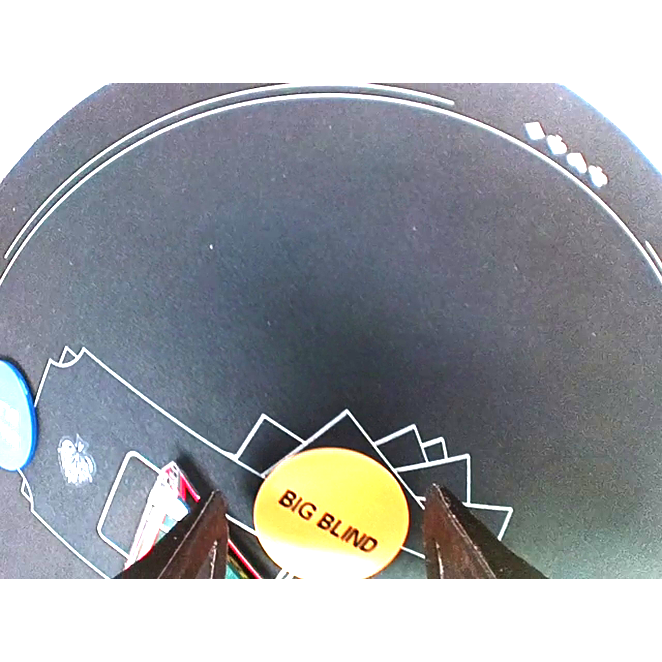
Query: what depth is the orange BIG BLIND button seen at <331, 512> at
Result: I'd say 10 cm.
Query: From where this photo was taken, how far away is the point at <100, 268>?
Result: Looks like 11 cm.
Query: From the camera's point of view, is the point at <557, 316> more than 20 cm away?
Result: No
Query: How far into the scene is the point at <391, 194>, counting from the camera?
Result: 11 cm or so.
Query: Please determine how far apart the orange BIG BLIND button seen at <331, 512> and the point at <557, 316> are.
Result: Close to 10 cm.
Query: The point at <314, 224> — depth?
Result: Somewhere near 11 cm.
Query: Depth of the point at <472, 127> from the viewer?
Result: 11 cm, roughly.
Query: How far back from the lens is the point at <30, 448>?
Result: 11 cm.
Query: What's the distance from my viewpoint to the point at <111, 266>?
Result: Estimated at 11 cm.
